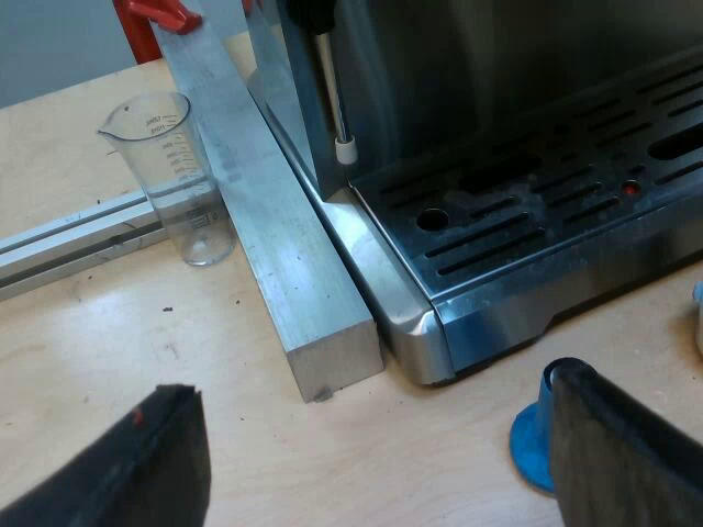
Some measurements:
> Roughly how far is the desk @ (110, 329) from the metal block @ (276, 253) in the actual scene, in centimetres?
13.7 centimetres or so.
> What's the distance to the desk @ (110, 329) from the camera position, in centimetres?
I'd estimate 45.3 centimetres.
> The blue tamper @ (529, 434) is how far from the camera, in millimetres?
About 340 millimetres from the camera.
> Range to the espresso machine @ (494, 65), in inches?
16.4 inches from the camera.
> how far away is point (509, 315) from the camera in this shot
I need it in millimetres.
That's 363 millimetres.
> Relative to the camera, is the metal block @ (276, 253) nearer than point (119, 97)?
yes
